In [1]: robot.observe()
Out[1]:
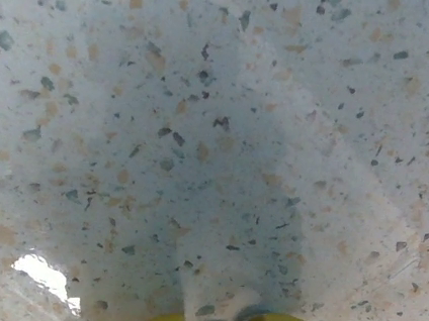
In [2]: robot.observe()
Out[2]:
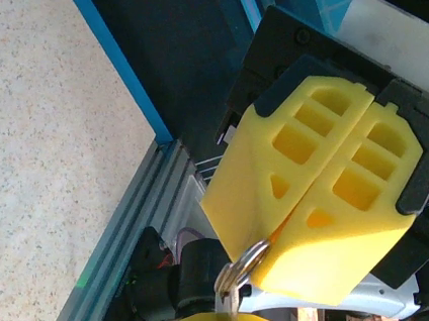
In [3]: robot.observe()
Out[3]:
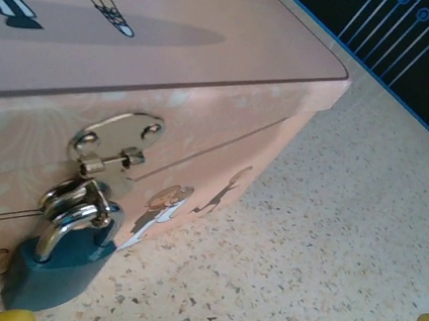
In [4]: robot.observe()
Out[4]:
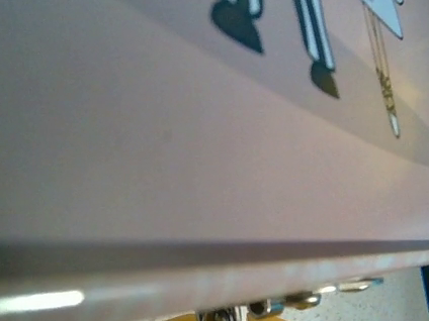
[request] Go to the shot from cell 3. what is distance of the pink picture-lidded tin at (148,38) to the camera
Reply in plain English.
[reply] Somewhere near 9.4 centimeters.
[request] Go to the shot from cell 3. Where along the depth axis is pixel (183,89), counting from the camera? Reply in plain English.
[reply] Its depth is about 8.8 centimeters.
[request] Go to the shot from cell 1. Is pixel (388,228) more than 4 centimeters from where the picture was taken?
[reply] yes
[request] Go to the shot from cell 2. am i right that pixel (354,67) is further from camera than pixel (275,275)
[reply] yes
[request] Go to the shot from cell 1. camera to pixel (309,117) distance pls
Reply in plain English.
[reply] 8.3 centimeters.
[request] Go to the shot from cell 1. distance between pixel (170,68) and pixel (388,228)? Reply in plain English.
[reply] ~6.2 centimeters
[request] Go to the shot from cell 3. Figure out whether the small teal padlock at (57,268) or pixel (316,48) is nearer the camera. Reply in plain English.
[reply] The small teal padlock at (57,268) is in front.
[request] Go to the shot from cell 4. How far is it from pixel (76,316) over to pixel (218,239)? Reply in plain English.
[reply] 1.7 centimeters or so.
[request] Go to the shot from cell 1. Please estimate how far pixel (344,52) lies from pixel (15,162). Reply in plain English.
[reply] About 6.9 centimeters.
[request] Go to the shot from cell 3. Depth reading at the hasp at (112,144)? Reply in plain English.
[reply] I'd say 8.3 centimeters.
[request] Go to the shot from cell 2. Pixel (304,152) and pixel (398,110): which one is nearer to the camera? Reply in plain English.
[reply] Pixel (304,152) is closer.
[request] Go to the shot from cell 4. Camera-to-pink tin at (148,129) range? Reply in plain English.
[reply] Estimated at 3.9 centimeters.
